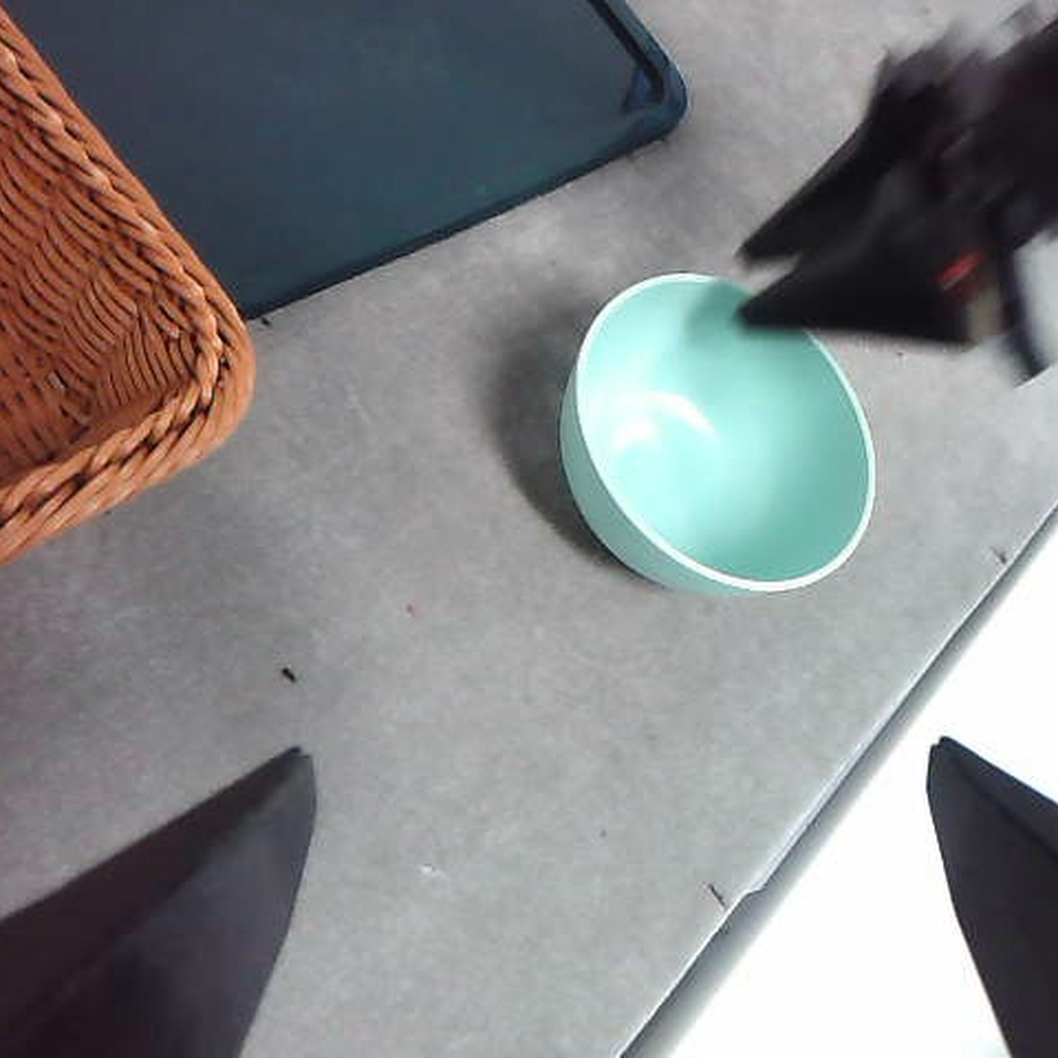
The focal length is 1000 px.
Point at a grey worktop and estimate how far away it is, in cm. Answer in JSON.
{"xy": [435, 730], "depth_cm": 31.7}
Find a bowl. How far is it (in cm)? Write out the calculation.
Location: (708, 497)
Edges: (558, 434), (869, 434)
Apparent size = 869 − 558 = 311 px
Physical size ≈ 11.6 cm
Distance from the camera = focal length × physical size ÷ apparent size = 1000 × 11.6 ÷ 311 = 37.3 cm
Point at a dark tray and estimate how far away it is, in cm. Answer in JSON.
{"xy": [347, 113], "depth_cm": 38.3}
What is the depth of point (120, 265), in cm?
27.0
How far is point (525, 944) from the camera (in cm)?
30.6
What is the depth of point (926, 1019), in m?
0.36
